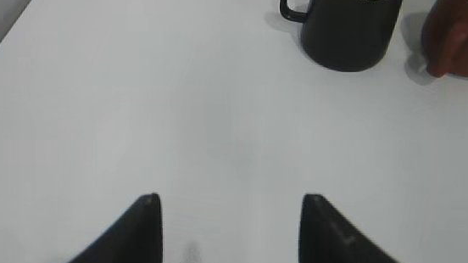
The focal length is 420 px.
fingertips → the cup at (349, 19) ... 31.3 centimeters
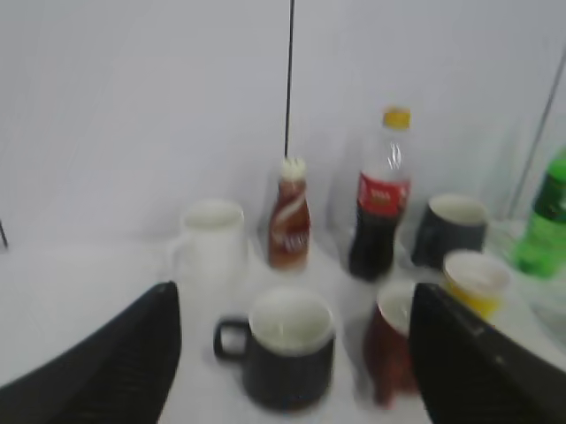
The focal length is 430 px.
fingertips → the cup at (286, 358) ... 27.5 centimeters
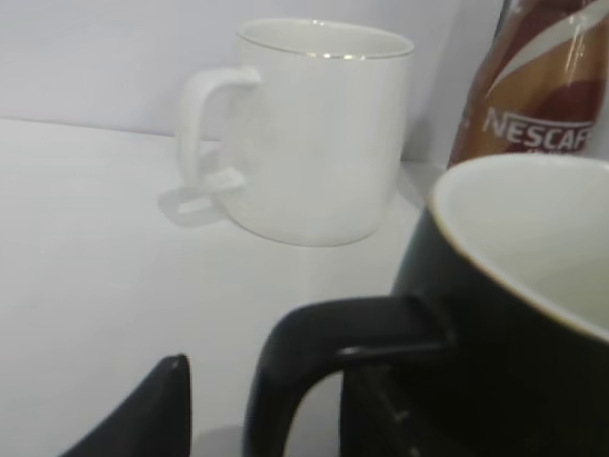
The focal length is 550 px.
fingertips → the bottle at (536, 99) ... 19.3 centimeters
